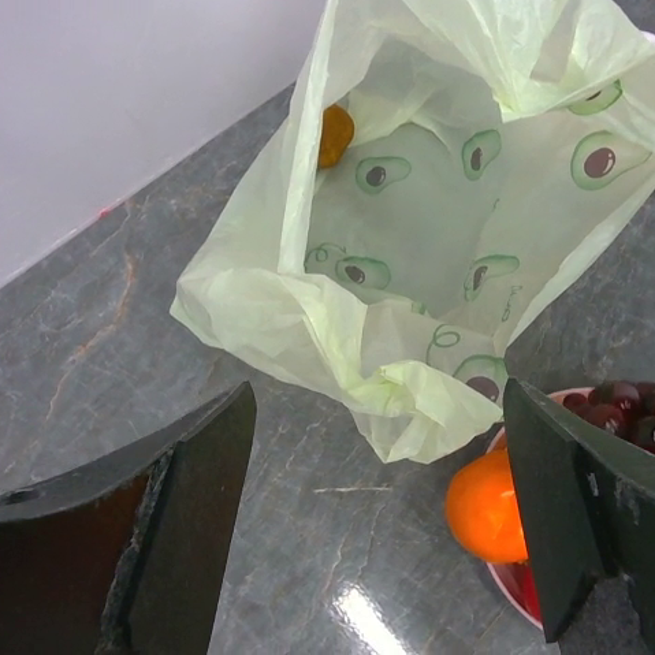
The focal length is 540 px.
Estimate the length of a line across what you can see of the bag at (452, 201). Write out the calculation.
True span: about 19.7 cm
Edge pixels: (293, 96), (573, 281)
Span in pixels = sqrt((573 - 293)^2 + (281 - 96)^2) = 336 px
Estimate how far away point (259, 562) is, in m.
0.451
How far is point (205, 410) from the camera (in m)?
0.120
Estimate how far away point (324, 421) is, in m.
0.486
